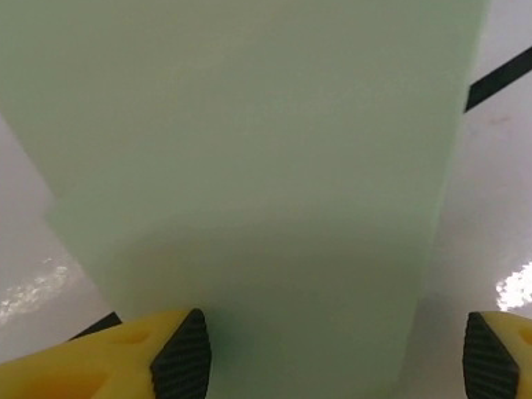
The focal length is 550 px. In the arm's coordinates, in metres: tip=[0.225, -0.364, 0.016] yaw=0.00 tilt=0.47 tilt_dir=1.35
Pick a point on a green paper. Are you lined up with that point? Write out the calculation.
Green paper: pixel (278, 209)
Spot straight below the gripper: (331, 318)
Error right in the picture ≈ -0.010 m
Error up in the picture ≈ 0.021 m
Picture right, in the arm's axes = (cos(yaw), sin(yaw)) = (cos(0.00), sin(0.00)) = (1.000, 0.000)
Picture up, in the arm's axes = (-sin(yaw), cos(yaw)) = (0.000, 1.000)
Move = error right * picture right + error up * picture up = -0.010 * (1.000, 0.000) + 0.021 * (0.000, 1.000) = (-0.010, 0.021) m
Goal = tip + move = (0.225, -0.364) + (-0.010, 0.021) = (0.215, -0.343) m
Distance to move = sqrt((-0.010)^2 + 0.021^2) = 0.023 m
Lined up (within 0.02 m)? 0.023 >= 0.02, so no
